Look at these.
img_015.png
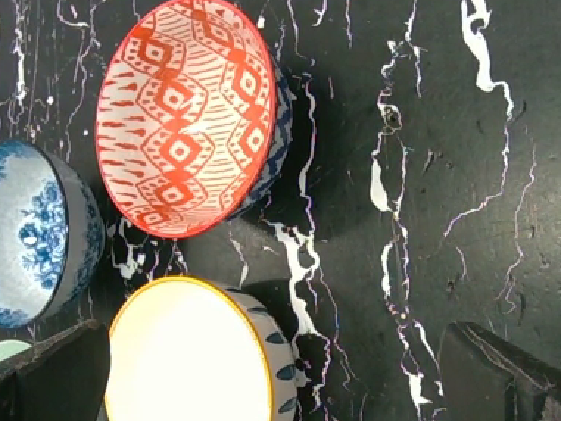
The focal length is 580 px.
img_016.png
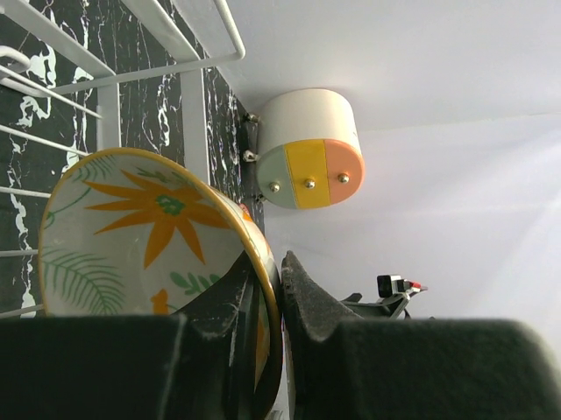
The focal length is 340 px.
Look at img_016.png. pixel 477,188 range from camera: 893 mm
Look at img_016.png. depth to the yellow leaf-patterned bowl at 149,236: 171 mm
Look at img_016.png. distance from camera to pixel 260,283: 109 mm
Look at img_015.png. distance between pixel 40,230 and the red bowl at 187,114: 153 mm
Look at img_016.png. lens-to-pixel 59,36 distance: 168 mm
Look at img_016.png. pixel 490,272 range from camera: 853 mm
